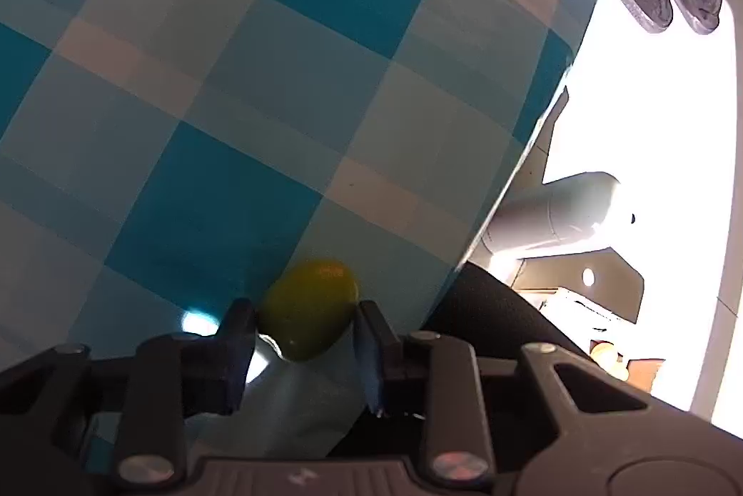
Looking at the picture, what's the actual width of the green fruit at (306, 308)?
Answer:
About 3.0 cm.
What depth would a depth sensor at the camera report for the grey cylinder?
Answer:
About 37.4 cm.
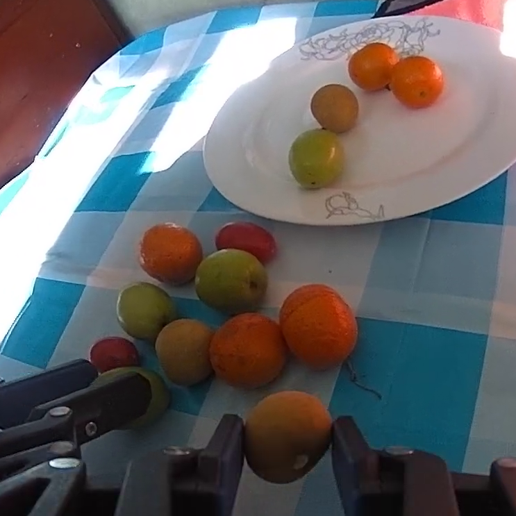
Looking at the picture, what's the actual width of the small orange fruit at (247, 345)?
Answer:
About 3.1 cm.
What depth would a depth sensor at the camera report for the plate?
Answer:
About 24.9 cm.
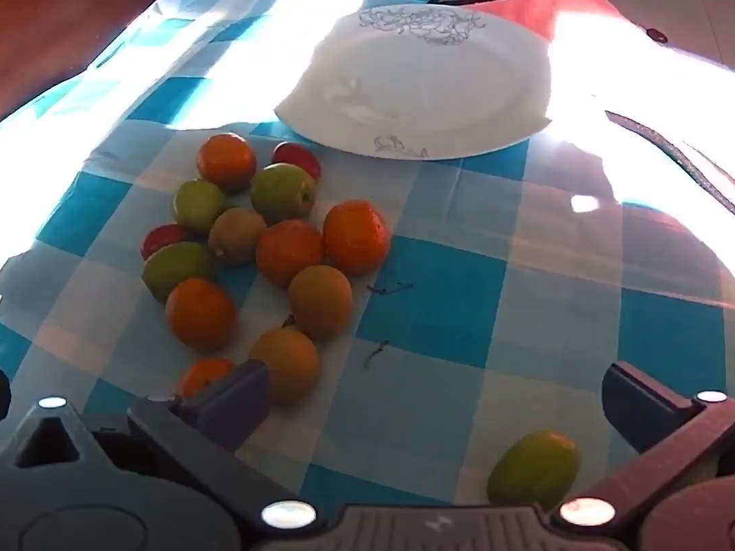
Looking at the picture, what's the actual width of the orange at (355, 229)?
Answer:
About 3.0 cm.
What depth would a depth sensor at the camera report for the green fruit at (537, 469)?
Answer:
About 14.8 cm.
